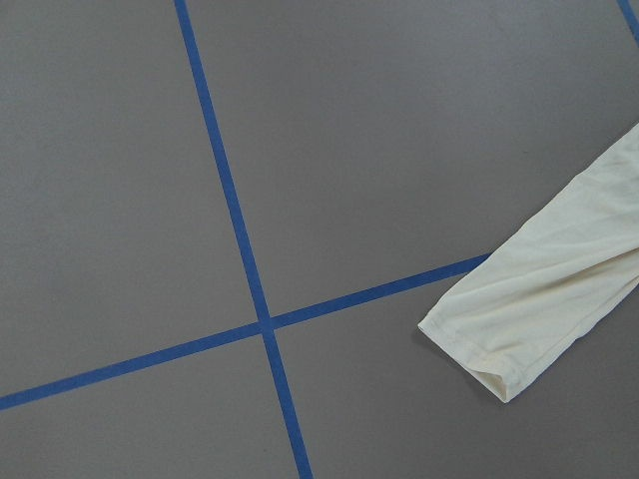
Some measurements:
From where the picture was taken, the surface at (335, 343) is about 14.9 in away.
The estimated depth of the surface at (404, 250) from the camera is 15.5 in.
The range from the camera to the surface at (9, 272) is 15.3 in.
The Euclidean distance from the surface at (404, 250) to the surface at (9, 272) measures 13.1 in.
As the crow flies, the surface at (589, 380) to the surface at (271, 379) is 10.1 in.
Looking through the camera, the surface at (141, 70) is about 16.7 in away.
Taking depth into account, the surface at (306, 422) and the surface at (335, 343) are 2.6 in apart.
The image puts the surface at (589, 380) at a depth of 14.7 in.
